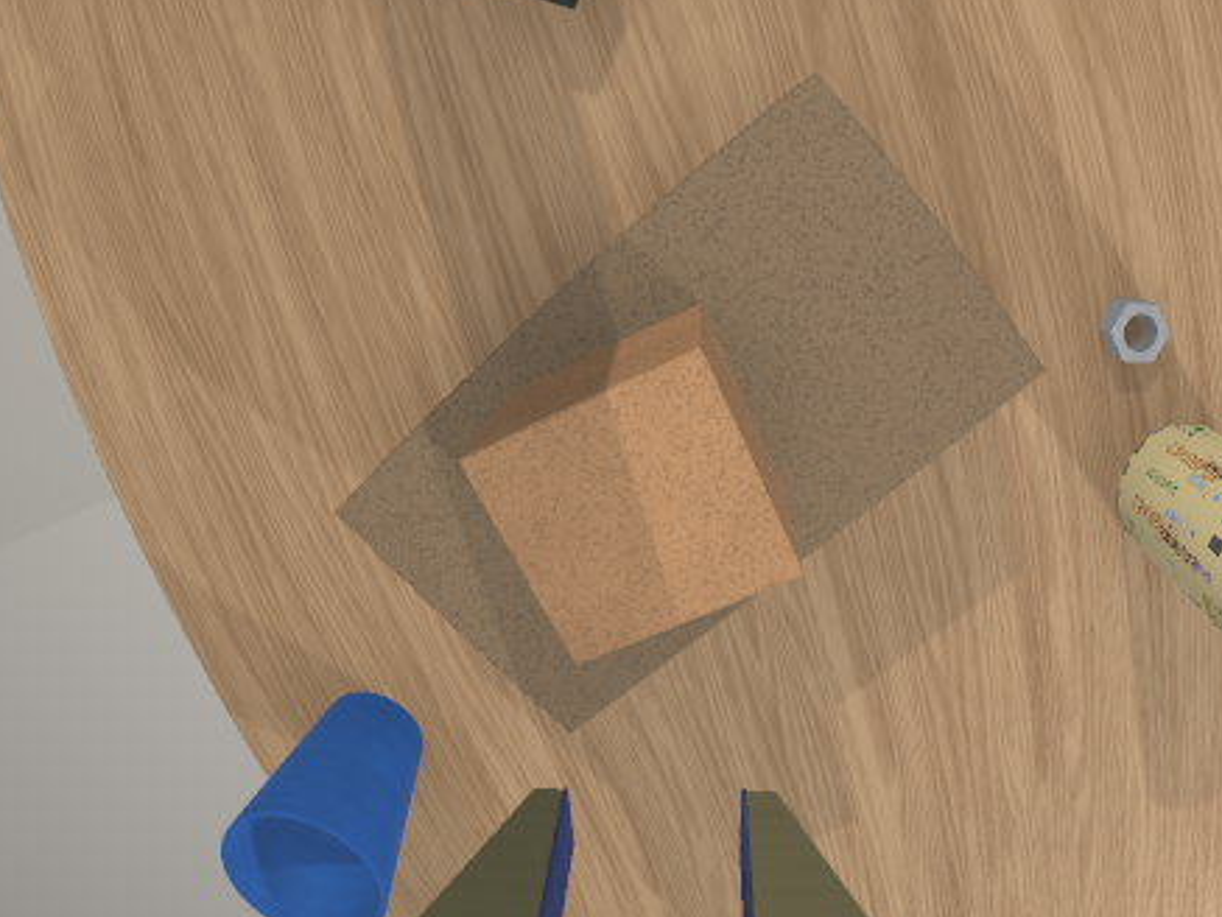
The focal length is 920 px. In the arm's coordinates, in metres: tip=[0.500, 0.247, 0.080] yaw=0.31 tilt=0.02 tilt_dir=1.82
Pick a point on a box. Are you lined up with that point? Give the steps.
Box: pixel (636, 487)
Spot straight below the gripper: (675, 520)
Offset right in the image ≈ -0.010 m
Offset up in the image ≈ 0.009 m
Image right, in the arm's axes = (cos(yaw), sin(yaw)) = (cos(0.31), sin(0.31)) = (0.952, 0.305)
Image up, in the arm's axes = (-sin(yaw), cos(yaw)) = (-0.305, 0.952)
Move = offset right * image right + offset up * image up = -0.010 * (0.952, 0.305) + 0.009 * (-0.305, 0.952) = (-0.012, 0.006) m
New position = tip + move = (0.500, 0.247) + (-0.012, 0.006) = (0.488, 0.253) m
Distance to move = sqrt((-0.012)^2 + 0.006^2) = 0.013 m
Lined up (within 0.02 m)? 0.013 < 0.02, so yes
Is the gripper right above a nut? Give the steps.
Nut: pixel (1150, 331)
Spot straight below the gripper: (675, 520)
Offset right in the image ≈ 0.204 m
Offset up in the image ≈ 0.028 m
Image right, in the arm's axes = (cos(yaw), sin(yaw)) = (cos(0.31), sin(0.31)) = (0.952, 0.305)
Image up, in the arm's axes = (-sin(yaw), cos(yaw)) = (-0.305, 0.952)
Move = offset right * image right + offset up * image up = 0.204 * (0.952, 0.305) + 0.028 * (-0.305, 0.952) = (0.186, 0.089) m
New position = tip + move = (0.500, 0.247) + (0.186, 0.089) = (0.686, 0.336) m
Distance to move = sqrt(0.186^2 + 0.089^2) = 0.206 m
Lined up (within 0.02 m)? 0.206 >= 0.02, so no
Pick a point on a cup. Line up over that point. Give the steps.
Cup: pixel (342, 798)
Spot straight below the gripper: (675, 520)
Offset right in the image ≈ -0.147 m
Offset up in the image ≈ -0.157 m
Image right, in the arm's axes = (cos(yaw), sin(yaw)) = (cos(0.31), sin(0.31)) = (0.952, 0.305)
Image up, in the arm's axes = (-sin(yaw), cos(yaw)) = (-0.305, 0.952)
Move = offset right * image right + offset up * image up = -0.147 * (0.952, 0.305) + (-0.157) * (-0.305, 0.952) = (-0.092, -0.194) m
New position = tip + move = (0.500, 0.247) + (-0.092, -0.194) = (0.408, 0.053) m
Distance to move = sqrt((-0.092)^2 + (-0.194)^2) = 0.215 m
Lined up before the move (within 0.02 m)? 0.215 >= 0.02, so no
